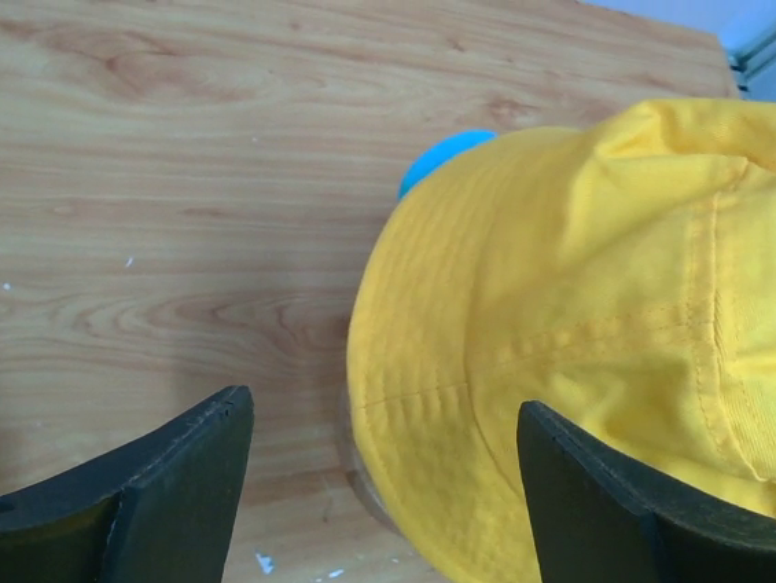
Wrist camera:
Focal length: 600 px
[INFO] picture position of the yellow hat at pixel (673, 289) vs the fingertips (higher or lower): higher
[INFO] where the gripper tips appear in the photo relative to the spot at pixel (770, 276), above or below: below
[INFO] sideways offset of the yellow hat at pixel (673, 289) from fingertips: right: 7.9 centimeters
